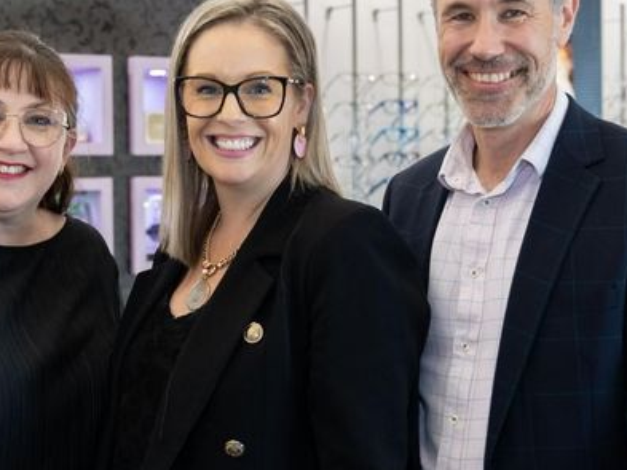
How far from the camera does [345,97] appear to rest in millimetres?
5944

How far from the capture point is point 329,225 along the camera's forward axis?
5.33ft

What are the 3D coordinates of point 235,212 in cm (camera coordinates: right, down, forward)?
(-13, -4, 185)

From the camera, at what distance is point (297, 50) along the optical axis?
176 cm

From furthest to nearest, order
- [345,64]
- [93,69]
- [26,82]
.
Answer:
[345,64] → [93,69] → [26,82]

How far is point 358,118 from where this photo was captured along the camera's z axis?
19.1 feet

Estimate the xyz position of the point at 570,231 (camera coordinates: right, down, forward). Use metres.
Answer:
(0.37, 0.00, 1.59)

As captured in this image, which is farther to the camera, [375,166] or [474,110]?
[375,166]

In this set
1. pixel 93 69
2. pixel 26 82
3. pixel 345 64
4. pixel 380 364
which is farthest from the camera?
pixel 345 64

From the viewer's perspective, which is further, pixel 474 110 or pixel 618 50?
pixel 618 50

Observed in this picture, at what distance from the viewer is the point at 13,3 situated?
4609 millimetres

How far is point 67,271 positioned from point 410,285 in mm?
816

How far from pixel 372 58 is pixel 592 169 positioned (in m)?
4.48

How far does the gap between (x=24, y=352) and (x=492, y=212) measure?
2.96 feet

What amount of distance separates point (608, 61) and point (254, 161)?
541 cm

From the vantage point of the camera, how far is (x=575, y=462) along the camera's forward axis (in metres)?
1.58

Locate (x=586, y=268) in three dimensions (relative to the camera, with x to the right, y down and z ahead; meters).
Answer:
(0.39, 0.05, 1.56)

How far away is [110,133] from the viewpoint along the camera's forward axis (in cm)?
489

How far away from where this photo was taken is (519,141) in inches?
68.6

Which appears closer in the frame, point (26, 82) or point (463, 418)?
point (463, 418)

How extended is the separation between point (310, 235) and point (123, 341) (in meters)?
0.46

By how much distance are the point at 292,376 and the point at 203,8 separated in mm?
617

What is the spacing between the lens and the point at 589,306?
155 cm
